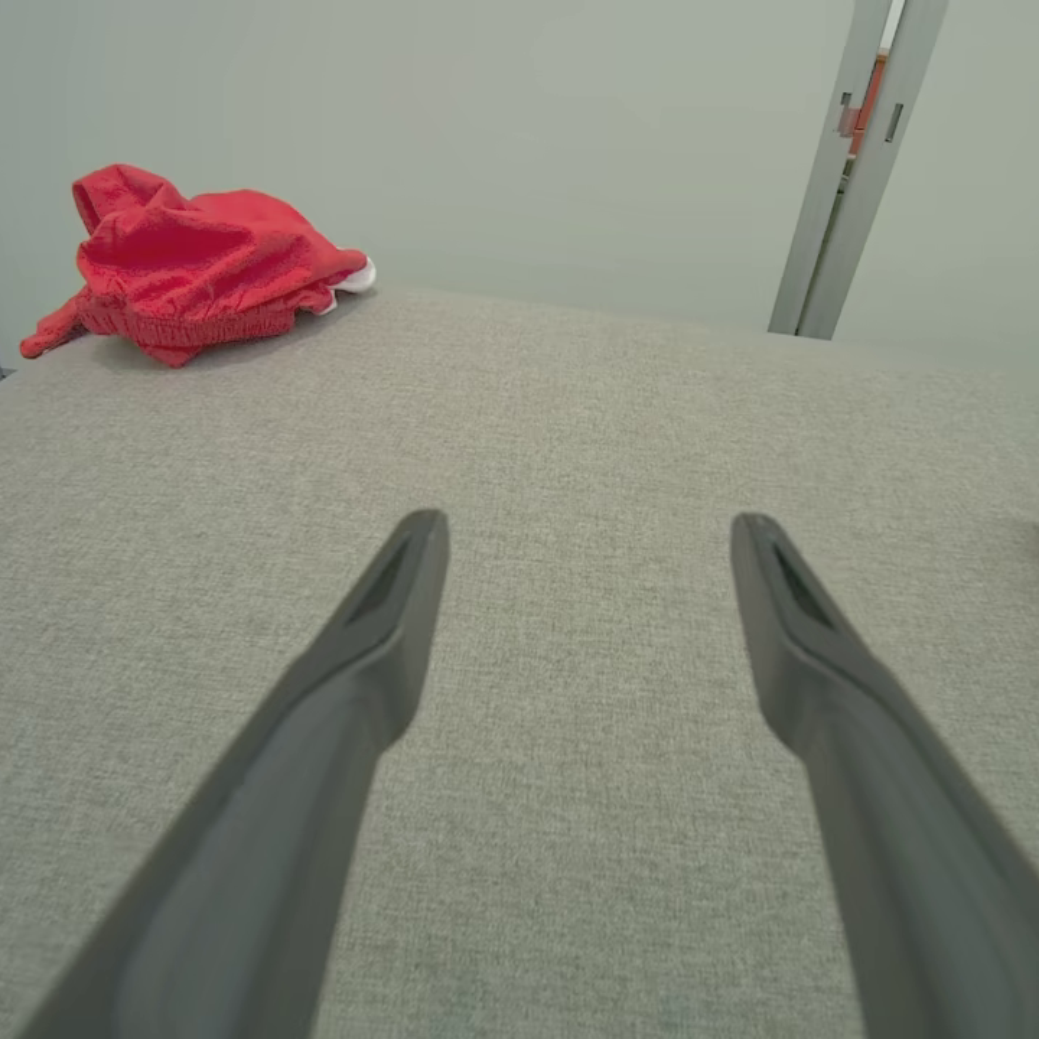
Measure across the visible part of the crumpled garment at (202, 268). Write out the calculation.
Physical size ~ 17.1 cm
Edge pixels: (76, 261), (375, 279)
Size in the image = sqrt((375 - 76)**2 + (279 - 261)**2) = 300 px
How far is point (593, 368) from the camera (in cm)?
39.7
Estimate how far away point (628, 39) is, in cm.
64.9
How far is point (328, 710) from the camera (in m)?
0.072
